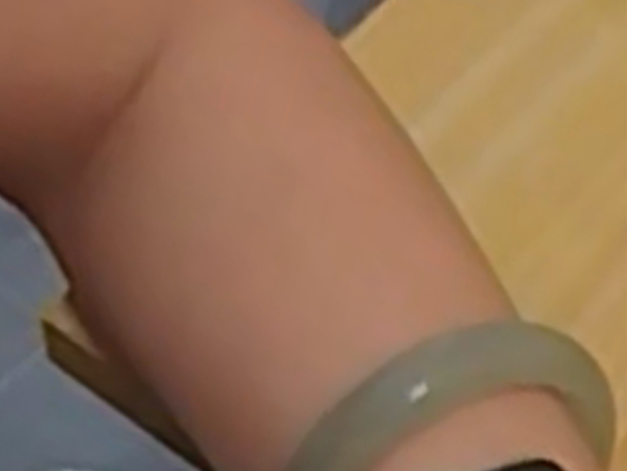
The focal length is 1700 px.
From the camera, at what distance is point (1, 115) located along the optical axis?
0.305 metres

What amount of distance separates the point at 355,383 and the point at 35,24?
0.082 meters

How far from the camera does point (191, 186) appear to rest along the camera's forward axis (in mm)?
300

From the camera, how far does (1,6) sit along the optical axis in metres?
0.286

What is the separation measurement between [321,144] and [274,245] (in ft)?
0.081

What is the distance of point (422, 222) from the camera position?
0.309m

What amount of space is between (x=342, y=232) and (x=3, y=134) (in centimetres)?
6.5

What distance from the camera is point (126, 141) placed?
0.305m

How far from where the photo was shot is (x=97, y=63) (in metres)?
0.301

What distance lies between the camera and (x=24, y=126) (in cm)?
30.7

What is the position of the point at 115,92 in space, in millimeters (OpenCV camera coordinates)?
(-35, -26, 304)

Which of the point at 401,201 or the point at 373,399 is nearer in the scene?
the point at 373,399

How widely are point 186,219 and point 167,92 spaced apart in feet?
0.078

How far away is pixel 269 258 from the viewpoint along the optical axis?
0.295m

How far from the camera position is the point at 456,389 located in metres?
0.282

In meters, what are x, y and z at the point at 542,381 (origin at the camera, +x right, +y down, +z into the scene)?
(0.038, 0.024, 0.285)

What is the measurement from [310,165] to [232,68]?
0.023 metres

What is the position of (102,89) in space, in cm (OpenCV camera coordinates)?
(-3.8, -2.6, 30.3)
